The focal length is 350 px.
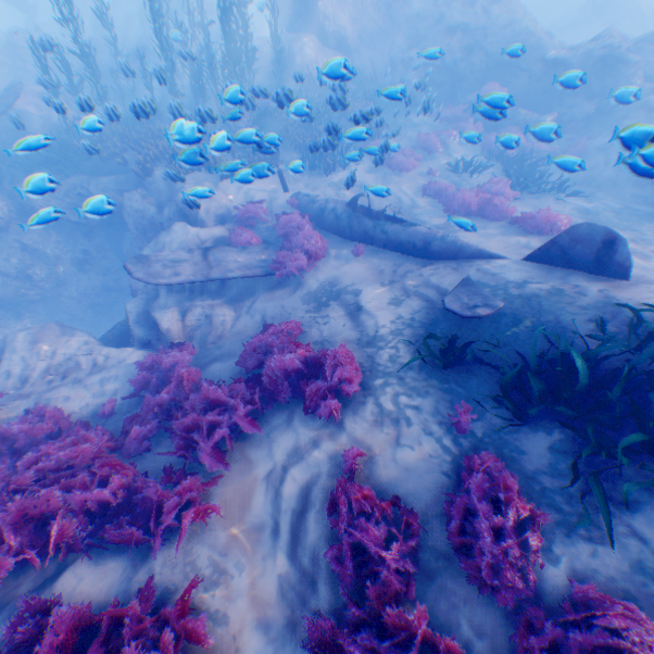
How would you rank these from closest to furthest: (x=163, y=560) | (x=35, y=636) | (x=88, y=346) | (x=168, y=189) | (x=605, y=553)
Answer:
(x=35, y=636)
(x=605, y=553)
(x=163, y=560)
(x=88, y=346)
(x=168, y=189)

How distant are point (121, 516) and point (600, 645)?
5.18 metres

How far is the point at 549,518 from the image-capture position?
3.87 meters

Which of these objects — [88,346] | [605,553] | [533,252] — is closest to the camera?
[605,553]

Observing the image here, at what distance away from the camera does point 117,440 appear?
20.2 ft

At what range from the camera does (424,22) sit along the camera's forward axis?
1879cm

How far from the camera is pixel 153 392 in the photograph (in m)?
7.35

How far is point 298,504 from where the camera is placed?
180 inches

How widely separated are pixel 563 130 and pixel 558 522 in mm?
18801

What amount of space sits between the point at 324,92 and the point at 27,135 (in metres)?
15.0

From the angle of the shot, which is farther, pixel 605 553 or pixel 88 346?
pixel 88 346

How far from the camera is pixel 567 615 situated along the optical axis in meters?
3.18

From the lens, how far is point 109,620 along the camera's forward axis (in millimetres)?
3505

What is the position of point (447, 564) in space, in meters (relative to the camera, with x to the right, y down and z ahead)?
(1.37, 2.71, 3.96)

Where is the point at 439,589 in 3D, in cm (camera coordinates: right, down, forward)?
(125, 291, 385)

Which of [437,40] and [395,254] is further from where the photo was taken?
[437,40]

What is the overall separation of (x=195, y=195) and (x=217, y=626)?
7094mm

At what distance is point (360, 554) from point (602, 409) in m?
3.47

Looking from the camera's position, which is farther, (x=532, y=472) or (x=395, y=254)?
(x=395, y=254)

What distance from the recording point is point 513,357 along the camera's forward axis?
5.62 metres

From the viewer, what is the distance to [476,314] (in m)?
6.23

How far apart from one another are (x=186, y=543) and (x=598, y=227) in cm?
845

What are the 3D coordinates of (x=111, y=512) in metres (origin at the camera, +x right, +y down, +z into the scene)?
(-2.78, 2.39, 4.47)
